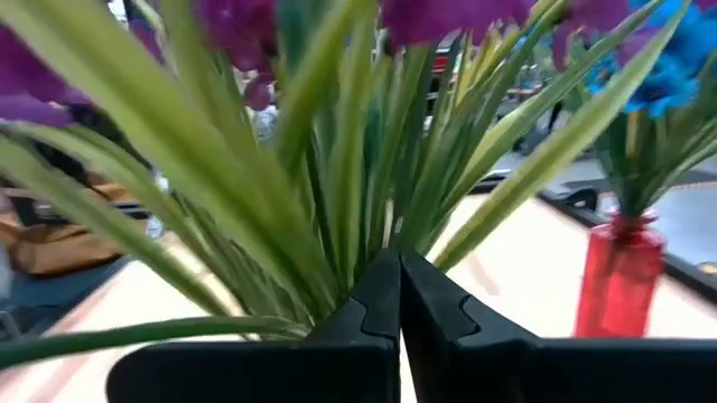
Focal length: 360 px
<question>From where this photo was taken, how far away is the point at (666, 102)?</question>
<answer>26.8 cm</answer>
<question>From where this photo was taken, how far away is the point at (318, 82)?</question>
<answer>10.2 cm</answer>
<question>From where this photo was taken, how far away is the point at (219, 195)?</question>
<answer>9.7 cm</answer>
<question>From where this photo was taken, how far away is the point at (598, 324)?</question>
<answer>33.7 cm</answer>
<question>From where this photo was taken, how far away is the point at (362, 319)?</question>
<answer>6.3 cm</answer>
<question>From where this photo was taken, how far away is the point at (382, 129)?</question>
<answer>11.4 cm</answer>
